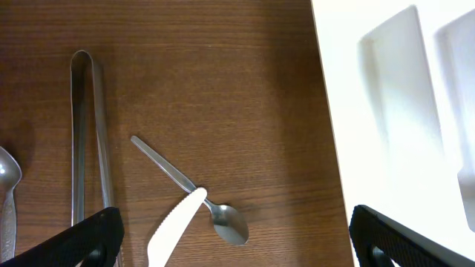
Side offset from my fingertips to the spoon at <231, 229>, in millimetres?
About 5 mm left.
What horizontal-and-vertical displacement aligns the gripper with the white knife, in millimetres?
You'd go 66 mm left and 110 mm down.
Approach-axis distance from fingertips to the spoon at <231, 229>, please. Measure in millimetres.
That'd be 81 mm.
